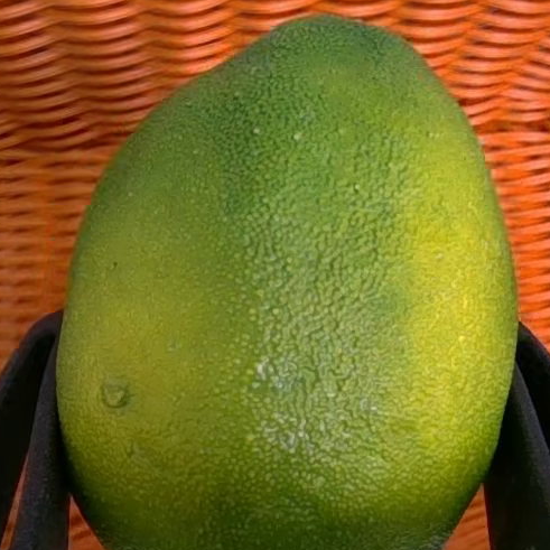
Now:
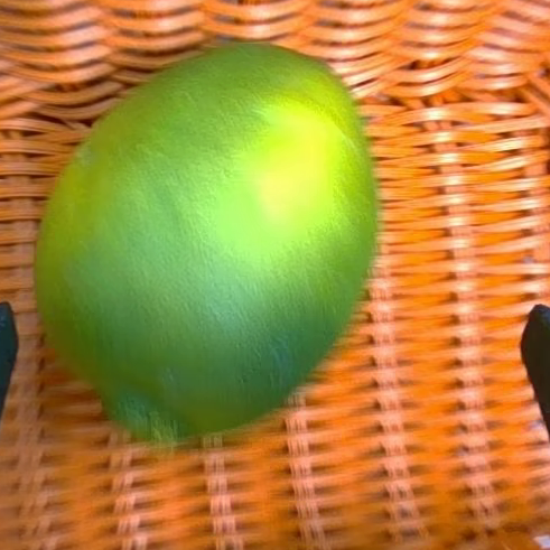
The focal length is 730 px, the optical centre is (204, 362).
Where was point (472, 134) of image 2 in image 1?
[508, 156]
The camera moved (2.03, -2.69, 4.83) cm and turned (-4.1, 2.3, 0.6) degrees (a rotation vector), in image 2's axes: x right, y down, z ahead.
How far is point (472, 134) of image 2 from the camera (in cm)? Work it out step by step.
Match in image 1: (508, 156)
Lens distortion: small
Without the rotation = (508, 156) rotated by (4.1, -2.3, -0.6) degrees = (478, 99)
Shift in y = 99 - 134 = -35 px
Pixels from centre = 99 - 362 = -263 px
Depth = (focal length * move down - pixels from centre * move ahead) / shift = (730 * (-2.69) - (-263) * 4.83) / (-35) = (-1963.7 - (-1270.29)) / (-35) = -693.41 / (-35) = 19.8 cm
